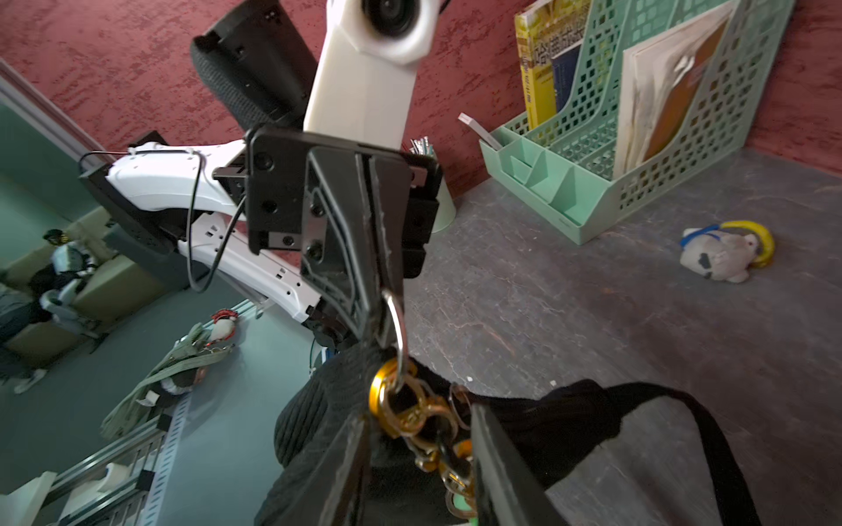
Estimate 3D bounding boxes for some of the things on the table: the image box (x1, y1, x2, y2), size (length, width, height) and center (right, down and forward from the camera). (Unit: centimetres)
- small white plush toy: [680, 221, 774, 283]; [8.7, 5.8, 5.9]; [39.4, -0.6, 39.0] cm

